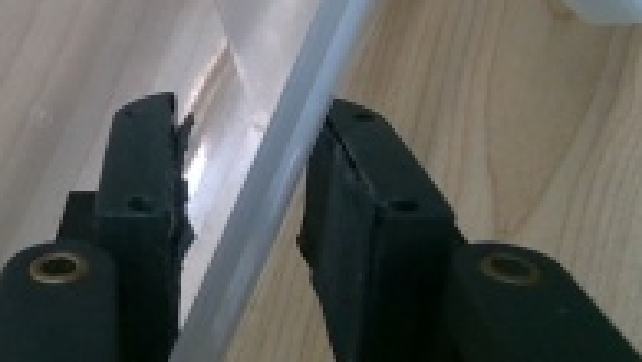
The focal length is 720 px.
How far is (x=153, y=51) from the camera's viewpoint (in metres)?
0.181

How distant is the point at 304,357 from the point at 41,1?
0.376 feet

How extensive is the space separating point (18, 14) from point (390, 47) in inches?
3.92

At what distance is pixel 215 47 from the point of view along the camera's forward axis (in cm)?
18.2

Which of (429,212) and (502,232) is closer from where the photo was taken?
(429,212)

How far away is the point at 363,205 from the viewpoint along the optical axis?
8.3cm

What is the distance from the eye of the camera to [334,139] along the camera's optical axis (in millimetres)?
96

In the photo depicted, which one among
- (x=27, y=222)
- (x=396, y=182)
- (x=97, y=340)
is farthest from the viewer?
(x=27, y=222)

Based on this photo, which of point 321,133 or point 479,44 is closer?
point 321,133

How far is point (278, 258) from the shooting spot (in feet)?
0.566

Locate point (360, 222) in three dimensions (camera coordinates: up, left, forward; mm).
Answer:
(-4, -4, 84)

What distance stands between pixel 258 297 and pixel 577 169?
7.9cm

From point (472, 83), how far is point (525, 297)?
4.57 inches

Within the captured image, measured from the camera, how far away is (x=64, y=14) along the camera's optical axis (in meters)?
0.182

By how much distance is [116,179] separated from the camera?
0.082m

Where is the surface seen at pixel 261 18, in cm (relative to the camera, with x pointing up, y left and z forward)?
(4.2, 1.5, 18.1)

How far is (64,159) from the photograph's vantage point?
17.5 cm

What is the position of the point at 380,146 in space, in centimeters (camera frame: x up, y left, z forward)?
(0.4, -0.7, 9.3)

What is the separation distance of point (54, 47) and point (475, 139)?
10.9 cm

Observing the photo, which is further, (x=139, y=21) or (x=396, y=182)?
(x=139, y=21)

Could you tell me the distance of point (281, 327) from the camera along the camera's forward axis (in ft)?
0.558

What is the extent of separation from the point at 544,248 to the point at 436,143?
0.033m

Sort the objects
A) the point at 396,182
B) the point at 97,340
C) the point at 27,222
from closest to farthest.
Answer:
the point at 97,340, the point at 396,182, the point at 27,222
